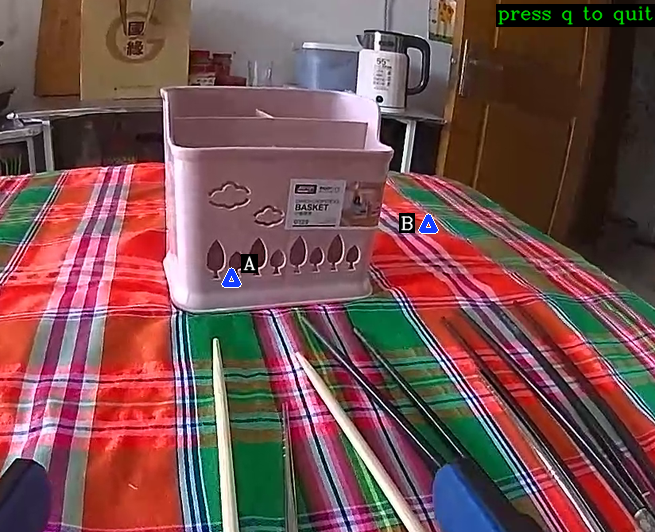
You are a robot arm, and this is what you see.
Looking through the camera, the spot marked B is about 55 centimetres away.
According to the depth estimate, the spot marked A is 32 centimetres from the camera.
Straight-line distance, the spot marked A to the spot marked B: 30 centimetres.
